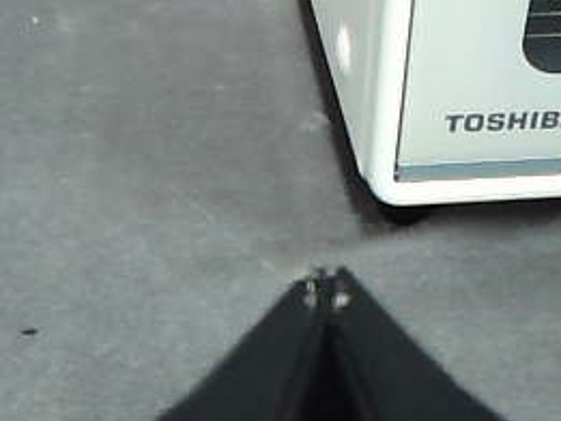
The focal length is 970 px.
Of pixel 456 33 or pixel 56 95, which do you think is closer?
pixel 456 33

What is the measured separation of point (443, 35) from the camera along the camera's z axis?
26.2cm

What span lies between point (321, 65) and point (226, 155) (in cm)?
7.5

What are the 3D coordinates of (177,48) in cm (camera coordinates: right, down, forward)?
(-4.5, -7.0, 41.9)

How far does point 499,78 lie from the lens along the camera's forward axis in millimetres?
272

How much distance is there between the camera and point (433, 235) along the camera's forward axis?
325 millimetres

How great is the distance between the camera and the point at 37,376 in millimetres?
278

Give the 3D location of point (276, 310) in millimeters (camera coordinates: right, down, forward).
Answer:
(0, 12, 117)

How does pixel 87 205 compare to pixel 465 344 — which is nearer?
pixel 465 344

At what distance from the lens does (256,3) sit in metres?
0.453

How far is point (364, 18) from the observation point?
27.9 centimetres

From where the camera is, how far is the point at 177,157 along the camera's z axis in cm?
35.6

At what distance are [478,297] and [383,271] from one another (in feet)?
0.100

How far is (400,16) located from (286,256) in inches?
3.69

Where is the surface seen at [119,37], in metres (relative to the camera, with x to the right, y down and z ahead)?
(-0.070, -0.076, 0.424)

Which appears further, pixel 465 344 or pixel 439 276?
pixel 439 276

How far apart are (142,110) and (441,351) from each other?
0.520 feet

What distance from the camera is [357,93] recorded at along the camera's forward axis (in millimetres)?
298

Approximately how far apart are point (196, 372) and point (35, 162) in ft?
0.379

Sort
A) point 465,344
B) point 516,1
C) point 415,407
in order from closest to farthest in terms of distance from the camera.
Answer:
point 415,407, point 516,1, point 465,344

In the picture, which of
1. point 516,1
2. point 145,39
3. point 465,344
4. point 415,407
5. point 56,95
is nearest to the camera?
point 415,407

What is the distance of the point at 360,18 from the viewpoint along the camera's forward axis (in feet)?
0.943
